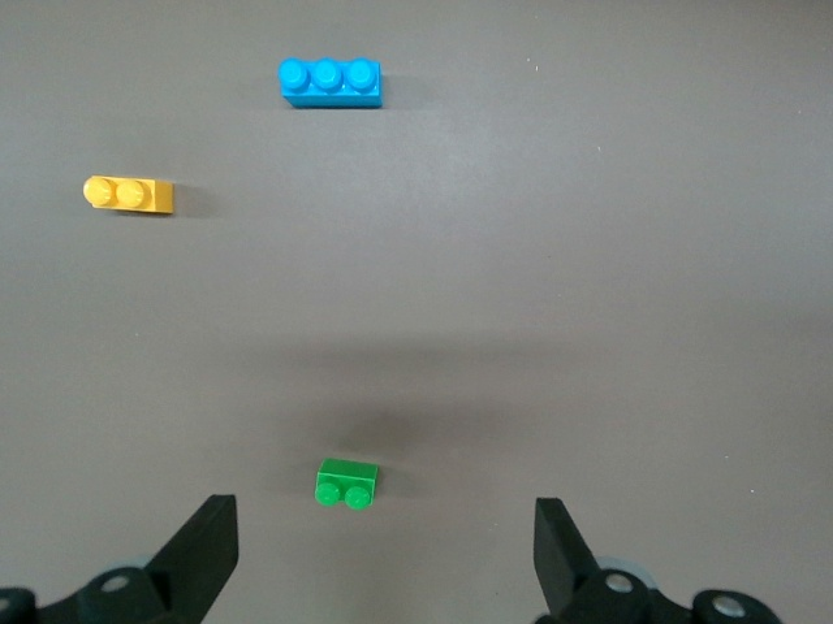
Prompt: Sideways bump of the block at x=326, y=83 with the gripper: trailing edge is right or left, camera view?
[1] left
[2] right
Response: [2]

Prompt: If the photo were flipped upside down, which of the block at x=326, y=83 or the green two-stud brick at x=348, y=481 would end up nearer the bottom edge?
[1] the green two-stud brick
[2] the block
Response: [2]

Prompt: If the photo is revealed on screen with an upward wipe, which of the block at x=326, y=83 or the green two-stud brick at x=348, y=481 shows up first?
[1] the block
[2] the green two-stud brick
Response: [2]

